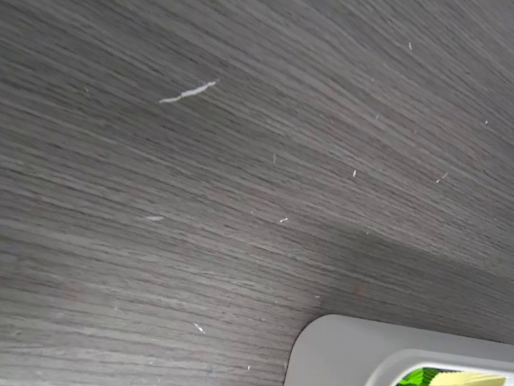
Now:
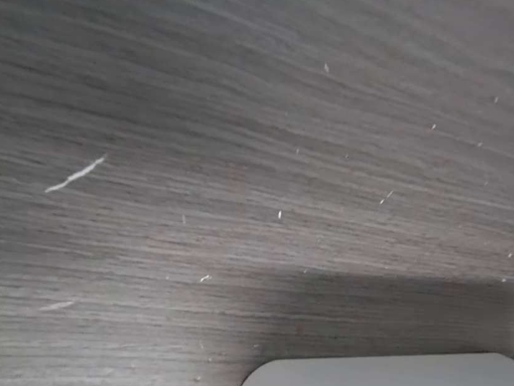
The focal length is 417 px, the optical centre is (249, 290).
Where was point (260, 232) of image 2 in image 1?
[336, 187]
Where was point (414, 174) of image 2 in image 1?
[466, 163]
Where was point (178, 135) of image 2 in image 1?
[281, 76]
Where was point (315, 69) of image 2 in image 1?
[400, 45]
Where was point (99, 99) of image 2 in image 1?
[219, 24]
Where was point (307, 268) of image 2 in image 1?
[370, 230]
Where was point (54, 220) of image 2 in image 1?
[162, 132]
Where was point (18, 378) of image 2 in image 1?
[103, 285]
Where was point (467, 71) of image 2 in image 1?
out of view
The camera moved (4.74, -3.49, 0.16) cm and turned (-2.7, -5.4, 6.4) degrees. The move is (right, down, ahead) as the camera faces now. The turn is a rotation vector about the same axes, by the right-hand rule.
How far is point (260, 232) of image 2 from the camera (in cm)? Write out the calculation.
Match in image 1: (336, 187)
Lens distortion: small, but non-square pixels can throw off triangulation
Depth by eye ≈ 18.4 cm
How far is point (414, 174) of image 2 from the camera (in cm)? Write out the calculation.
Match in image 1: (466, 163)
Lens distortion: small, but non-square pixels can throw off triangulation
Depth by eye ≈ 21.1 cm
